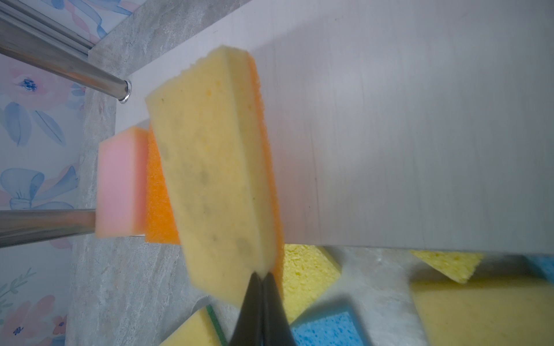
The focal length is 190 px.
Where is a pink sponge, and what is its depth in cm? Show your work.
Location: (124, 150)
Opposite edges: (120, 236), (123, 131)
Size in pixels = sqrt((123 - 120)^2 + (236 - 131)^2) = 105 px
Physical size ≈ 10.0 cm
Distance from the camera = focal length * physical size / size in pixels = 190 * 10.0 / 105 = 18.1 cm
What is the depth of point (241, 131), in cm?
8.3
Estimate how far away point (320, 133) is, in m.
0.142
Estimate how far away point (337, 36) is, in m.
0.143
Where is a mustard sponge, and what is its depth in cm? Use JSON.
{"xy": [456, 264], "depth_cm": 13.7}
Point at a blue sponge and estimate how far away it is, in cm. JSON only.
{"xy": [335, 329], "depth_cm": 16.5}
